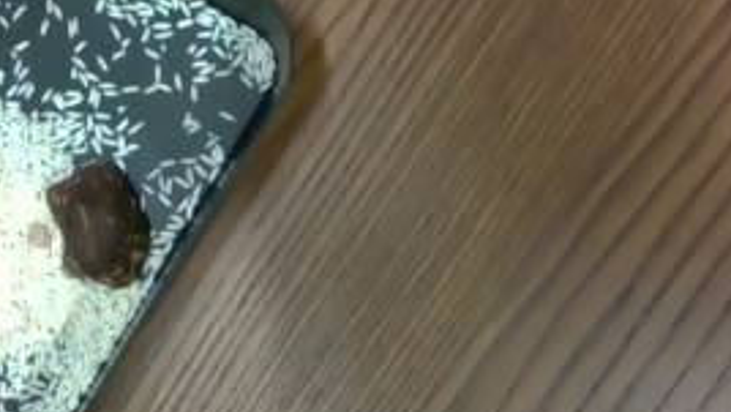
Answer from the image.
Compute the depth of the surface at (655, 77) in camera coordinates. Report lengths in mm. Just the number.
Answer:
313
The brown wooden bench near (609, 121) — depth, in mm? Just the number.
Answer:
313
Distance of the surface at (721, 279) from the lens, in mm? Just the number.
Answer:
317
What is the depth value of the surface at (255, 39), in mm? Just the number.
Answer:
307
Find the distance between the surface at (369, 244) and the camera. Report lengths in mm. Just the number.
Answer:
314
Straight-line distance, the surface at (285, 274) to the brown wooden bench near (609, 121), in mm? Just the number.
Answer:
118
